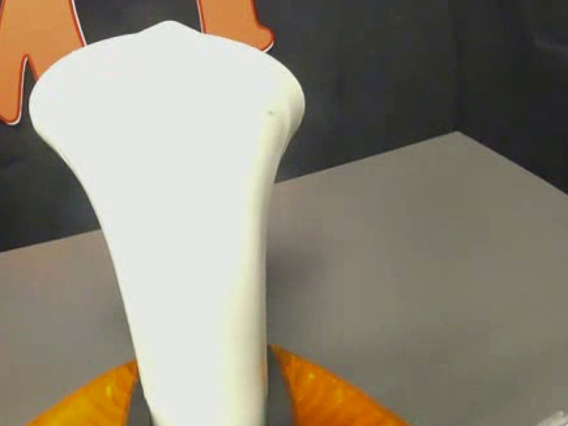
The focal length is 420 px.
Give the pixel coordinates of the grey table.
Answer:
(472, 282)

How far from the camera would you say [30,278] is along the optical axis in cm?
31.4

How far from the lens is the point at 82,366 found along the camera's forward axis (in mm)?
230

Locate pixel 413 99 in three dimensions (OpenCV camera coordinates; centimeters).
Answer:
(35.8, -33.5, 105.9)

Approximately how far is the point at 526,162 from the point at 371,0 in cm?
61.7

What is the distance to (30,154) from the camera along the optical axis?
2.264ft

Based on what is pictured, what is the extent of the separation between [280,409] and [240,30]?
82.7 cm

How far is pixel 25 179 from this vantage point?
27.96 inches

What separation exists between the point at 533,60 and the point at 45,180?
1.141 metres

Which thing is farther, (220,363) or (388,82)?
(388,82)

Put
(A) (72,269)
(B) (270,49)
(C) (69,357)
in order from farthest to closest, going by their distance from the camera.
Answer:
(B) (270,49) > (A) (72,269) > (C) (69,357)

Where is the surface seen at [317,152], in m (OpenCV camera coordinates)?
(0.085, -0.168, 1.023)

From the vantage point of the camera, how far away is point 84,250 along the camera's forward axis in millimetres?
348

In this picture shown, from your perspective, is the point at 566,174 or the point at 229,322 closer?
the point at 229,322

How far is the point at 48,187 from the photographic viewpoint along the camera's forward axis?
2.434 ft

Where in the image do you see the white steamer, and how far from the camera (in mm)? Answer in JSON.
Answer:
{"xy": [184, 245], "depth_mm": 109}

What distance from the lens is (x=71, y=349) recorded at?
24.3cm

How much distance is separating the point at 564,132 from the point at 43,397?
1096 millimetres

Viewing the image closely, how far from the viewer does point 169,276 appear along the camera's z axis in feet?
0.356
